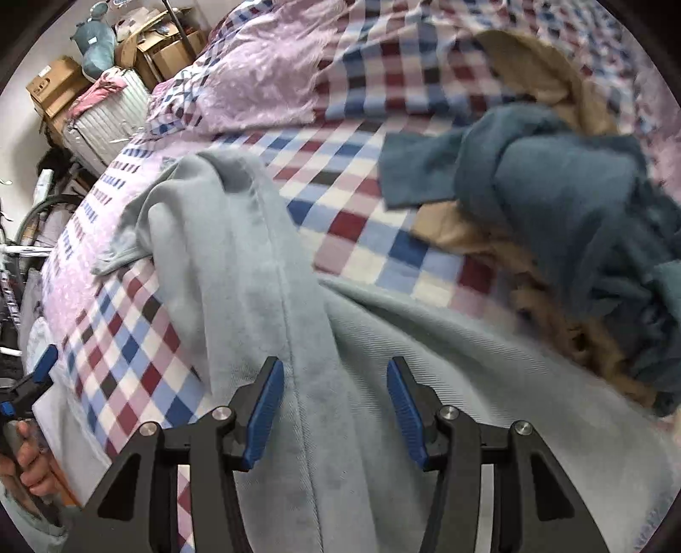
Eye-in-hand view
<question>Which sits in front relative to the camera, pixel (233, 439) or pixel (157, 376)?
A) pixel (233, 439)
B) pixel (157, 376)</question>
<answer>A</answer>
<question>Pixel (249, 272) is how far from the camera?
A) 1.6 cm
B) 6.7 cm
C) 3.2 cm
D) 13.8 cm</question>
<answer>D</answer>
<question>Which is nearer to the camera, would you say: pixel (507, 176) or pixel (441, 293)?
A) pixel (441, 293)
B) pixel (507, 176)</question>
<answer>B</answer>
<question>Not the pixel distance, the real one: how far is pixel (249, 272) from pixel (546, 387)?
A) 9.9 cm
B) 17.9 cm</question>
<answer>B</answer>
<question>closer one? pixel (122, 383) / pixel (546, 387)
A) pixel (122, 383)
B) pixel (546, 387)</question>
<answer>B</answer>
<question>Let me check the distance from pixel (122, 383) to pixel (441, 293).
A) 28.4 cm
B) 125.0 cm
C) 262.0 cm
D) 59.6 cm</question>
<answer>A</answer>
